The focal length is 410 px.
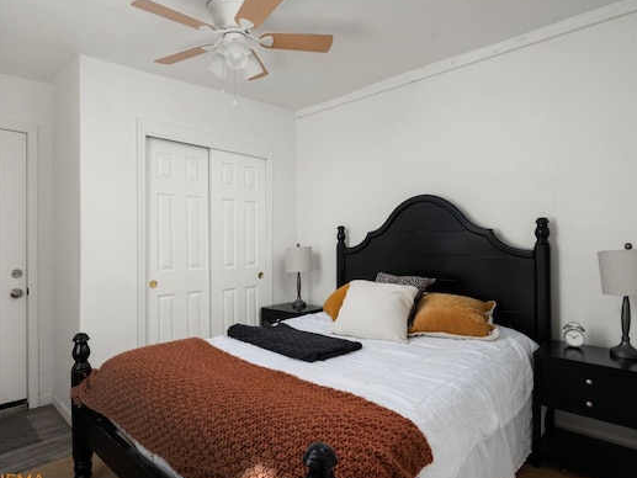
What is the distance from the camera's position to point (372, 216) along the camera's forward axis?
3.58m

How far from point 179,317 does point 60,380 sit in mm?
957

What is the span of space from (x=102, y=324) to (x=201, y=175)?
4.54 ft

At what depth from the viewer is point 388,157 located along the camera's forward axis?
347 centimetres

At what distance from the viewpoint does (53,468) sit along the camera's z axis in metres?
2.19

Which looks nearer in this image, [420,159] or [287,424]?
[287,424]

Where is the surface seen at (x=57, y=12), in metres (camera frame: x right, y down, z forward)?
(-1.44, -1.24, 2.22)

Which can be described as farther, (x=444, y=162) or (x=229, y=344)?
(x=444, y=162)

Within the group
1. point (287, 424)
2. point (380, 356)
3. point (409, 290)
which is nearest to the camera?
point (287, 424)

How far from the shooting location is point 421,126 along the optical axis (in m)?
3.26

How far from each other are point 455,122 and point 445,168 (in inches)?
13.0

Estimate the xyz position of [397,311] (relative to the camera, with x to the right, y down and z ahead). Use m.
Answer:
(0.46, 0.43, 2.47)

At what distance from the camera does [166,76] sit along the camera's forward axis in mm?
3125

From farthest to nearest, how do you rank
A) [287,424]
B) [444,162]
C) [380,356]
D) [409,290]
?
[444,162] > [409,290] > [380,356] > [287,424]

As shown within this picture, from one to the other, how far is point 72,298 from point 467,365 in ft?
8.34

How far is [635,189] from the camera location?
7.87 ft

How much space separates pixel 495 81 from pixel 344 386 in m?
2.35

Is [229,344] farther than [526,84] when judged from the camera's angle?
No

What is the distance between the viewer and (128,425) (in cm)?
159

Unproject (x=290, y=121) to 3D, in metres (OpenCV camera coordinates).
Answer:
(-0.29, -1.16, 4.12)

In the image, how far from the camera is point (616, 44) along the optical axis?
8.07 ft

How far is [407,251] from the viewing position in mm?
3213

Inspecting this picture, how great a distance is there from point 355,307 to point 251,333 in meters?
0.65
